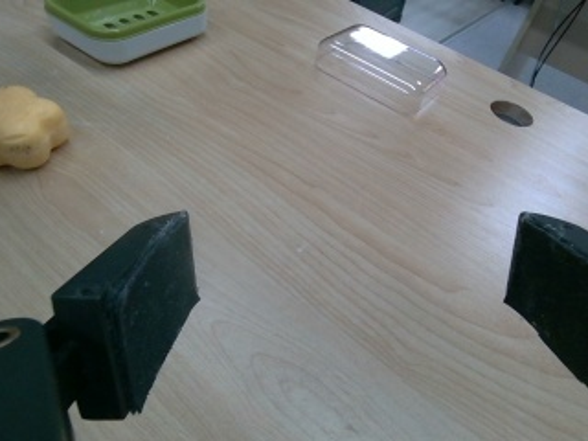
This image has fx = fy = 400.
distance camera to the point at <568, 313> (meters) ... 0.077
distance camera to the point at <79, 390> (meters) ... 0.071
distance camera to the point at <221, 326> (meters) ... 0.226
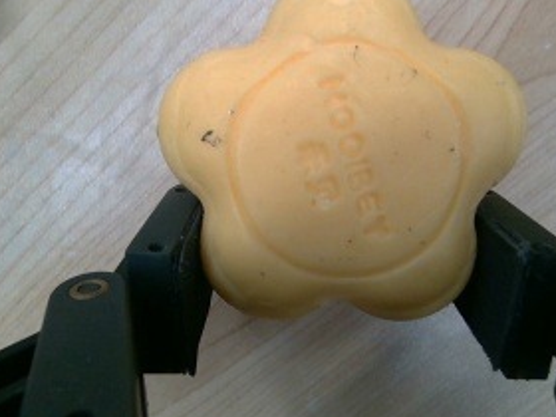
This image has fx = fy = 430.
distance camera to the point at <316, 30> (meters) ... 0.061
distance camera to the point at <231, 408> (meters) ... 0.126
distance camera to the point at <503, 235> (meters) ... 0.072
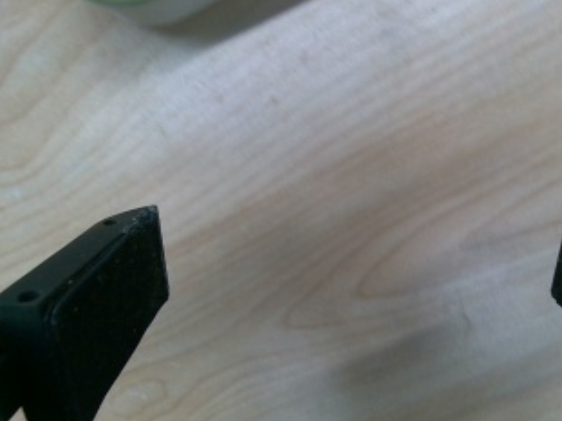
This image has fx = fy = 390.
distance camera to the point at <553, 266> (meters) ... 0.122
distance camera to the point at <331, 324> (meters) ... 0.140
distance camera to the point at <8, 96> (meters) ... 0.143
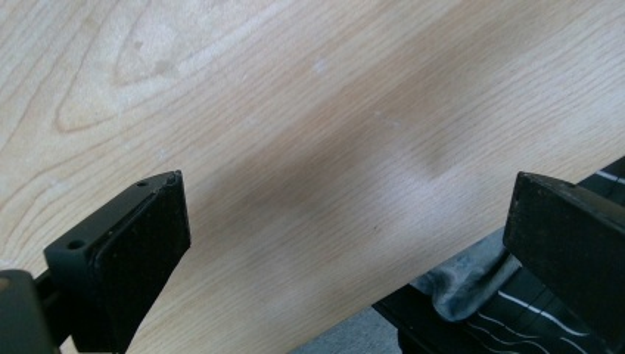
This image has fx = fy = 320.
distance camera to the point at <376, 273> (meters) ... 0.132
distance camera to the point at <179, 275> (meters) ... 0.133
distance camera to the point at <512, 89> (meters) ... 0.108
